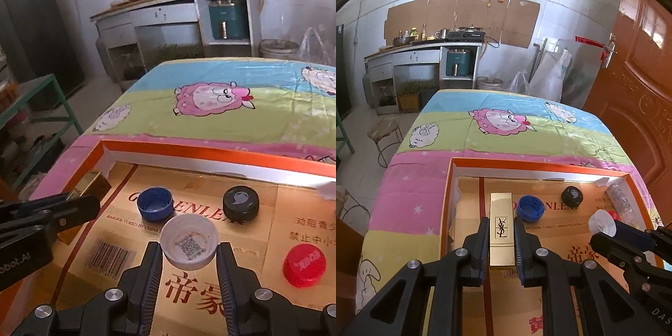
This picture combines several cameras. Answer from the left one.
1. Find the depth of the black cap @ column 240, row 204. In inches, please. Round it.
7
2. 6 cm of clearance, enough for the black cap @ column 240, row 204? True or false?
true
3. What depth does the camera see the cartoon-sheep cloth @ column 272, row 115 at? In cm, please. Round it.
27
